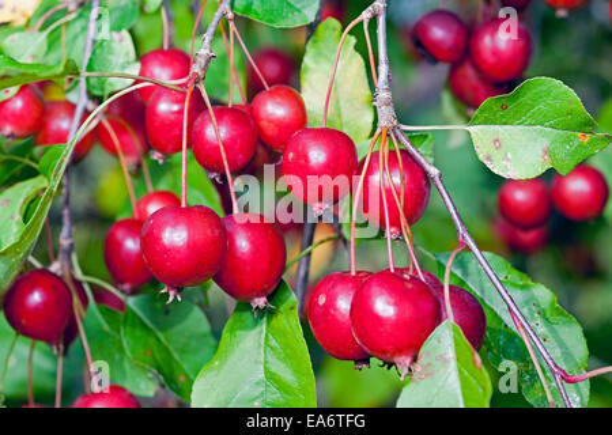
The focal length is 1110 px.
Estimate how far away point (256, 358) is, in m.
0.281
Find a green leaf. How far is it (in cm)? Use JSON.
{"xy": [536, 316], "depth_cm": 28.7}
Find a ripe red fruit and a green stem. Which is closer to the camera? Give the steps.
Ripe red fruit: at (393, 317), depth ~ 23.6 cm
Green stem: at (310, 250), depth ~ 31.3 cm
Depths: 23.6 < 31.3
Closer to the camera: ripe red fruit
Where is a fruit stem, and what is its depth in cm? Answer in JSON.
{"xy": [401, 210], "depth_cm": 25.3}
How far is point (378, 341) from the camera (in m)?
0.239
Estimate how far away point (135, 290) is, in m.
0.335
